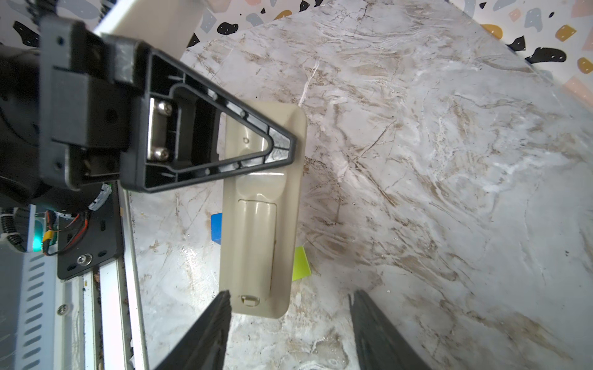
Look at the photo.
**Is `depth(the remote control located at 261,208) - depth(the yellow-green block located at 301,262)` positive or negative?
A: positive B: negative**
B

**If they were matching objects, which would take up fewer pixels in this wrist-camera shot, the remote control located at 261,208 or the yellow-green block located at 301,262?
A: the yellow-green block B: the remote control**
A

